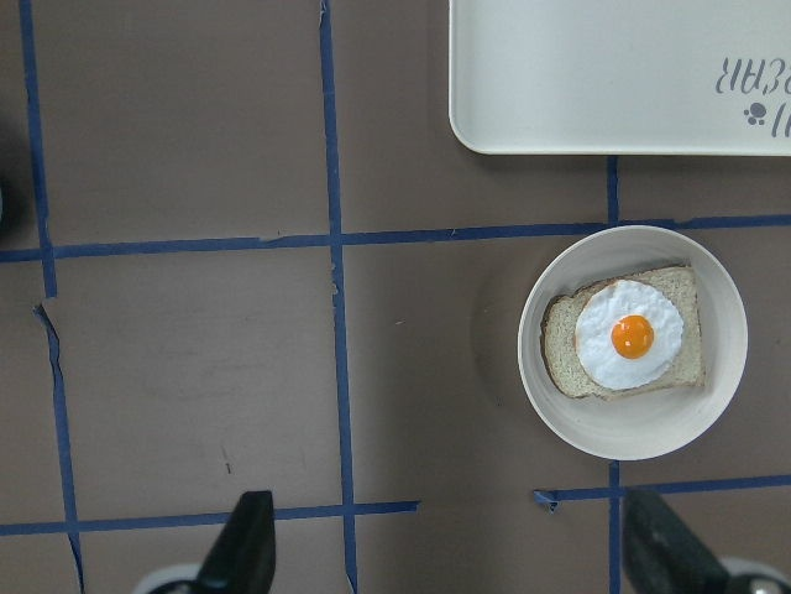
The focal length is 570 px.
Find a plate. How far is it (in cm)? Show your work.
Position in the image: (644, 426)
Edges: (632, 225), (632, 459)
Size in pixels = 459 - 225 = 234 px
True size ≈ 20.0 cm
Depth = focal length * true size / size in pixels = 570 * 20.0 / 234 = 48.7 cm
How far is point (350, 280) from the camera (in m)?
0.491
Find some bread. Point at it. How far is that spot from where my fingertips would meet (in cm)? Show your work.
Where the fingertips would meet: pixel (443, 505), depth ≈ 16.0 cm
Bread: pixel (674, 281), depth ≈ 48.4 cm
Forward = object depth - fingertip depth = 48.4 - 16.0 = 32.4 cm
Right of the fingertips ≈ 22.0 cm
Down from the fingertips ≈ -7.3 cm
Straight-line distance = sqrt(forward^2 + right^2 + down^2) = sqrt(32.4^2 + 22.0^2 + (-7.3)^2) = 39.8 cm
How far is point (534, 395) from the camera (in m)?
0.478
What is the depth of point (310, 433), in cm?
50.1
